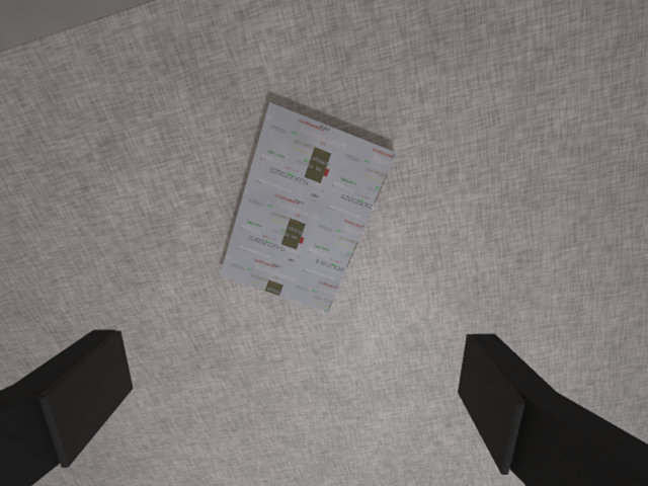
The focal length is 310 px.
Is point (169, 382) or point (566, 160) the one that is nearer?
point (566, 160)

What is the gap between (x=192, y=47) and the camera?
0.868 ft

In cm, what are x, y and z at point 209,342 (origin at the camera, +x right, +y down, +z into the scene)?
(-13.5, 11.7, 36.1)

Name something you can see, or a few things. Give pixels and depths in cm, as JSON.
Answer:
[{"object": "book", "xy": [304, 208], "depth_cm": 29.5}]

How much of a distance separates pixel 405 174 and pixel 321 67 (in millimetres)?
122

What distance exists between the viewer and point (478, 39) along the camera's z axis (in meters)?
0.26

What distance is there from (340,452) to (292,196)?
1.153 ft

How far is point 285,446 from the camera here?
1.350 ft

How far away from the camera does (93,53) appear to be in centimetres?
26.7

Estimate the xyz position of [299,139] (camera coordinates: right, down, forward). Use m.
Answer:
(-0.022, -0.093, 0.275)

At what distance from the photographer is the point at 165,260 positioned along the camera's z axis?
328 millimetres

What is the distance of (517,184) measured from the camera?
298 mm

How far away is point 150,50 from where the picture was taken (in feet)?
0.87

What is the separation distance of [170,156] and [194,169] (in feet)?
0.08

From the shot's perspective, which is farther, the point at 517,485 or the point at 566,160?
the point at 517,485

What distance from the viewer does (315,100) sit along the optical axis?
27.7 cm

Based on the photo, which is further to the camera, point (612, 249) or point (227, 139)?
point (612, 249)

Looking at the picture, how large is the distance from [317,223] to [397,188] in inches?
3.36
